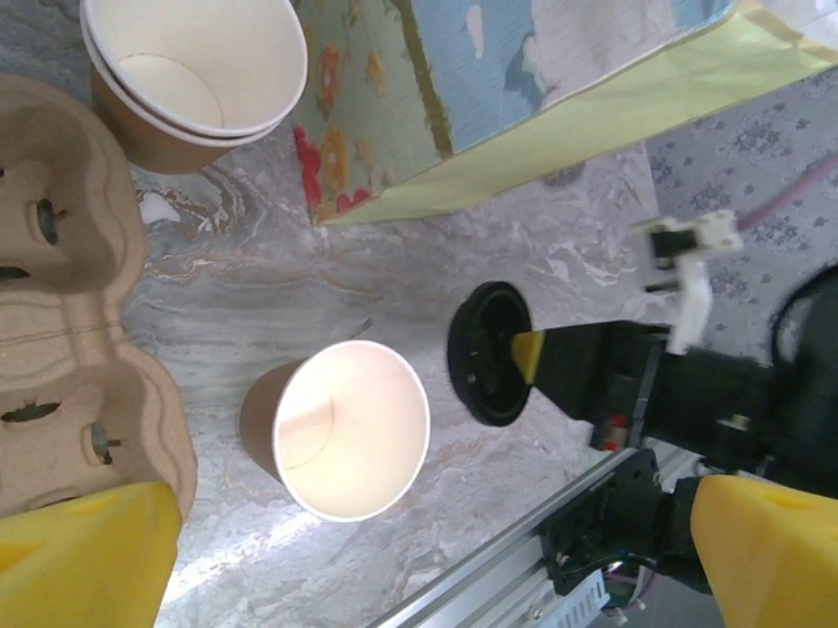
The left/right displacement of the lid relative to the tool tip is 3.4 cm to the right.
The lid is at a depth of 31.5 cm.
